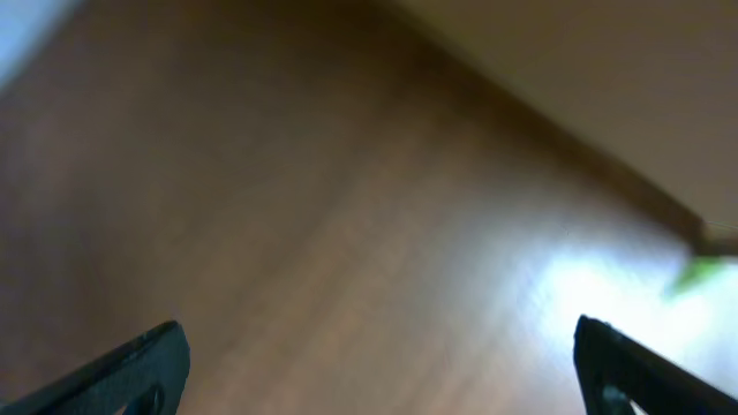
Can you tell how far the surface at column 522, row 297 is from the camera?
43.9 cm
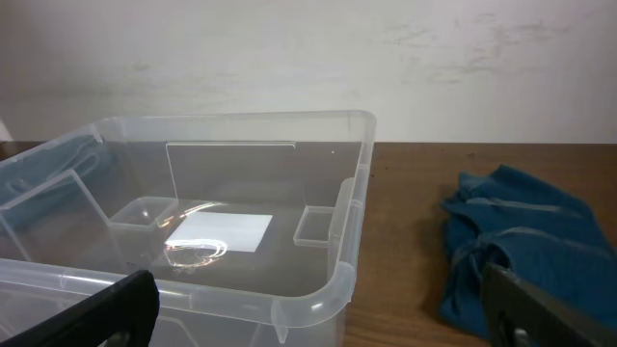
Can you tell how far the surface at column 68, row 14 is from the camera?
65.3 cm
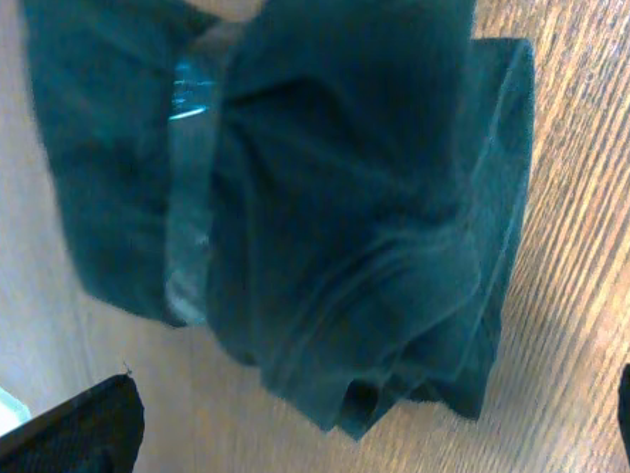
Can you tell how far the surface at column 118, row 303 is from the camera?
17.5 cm
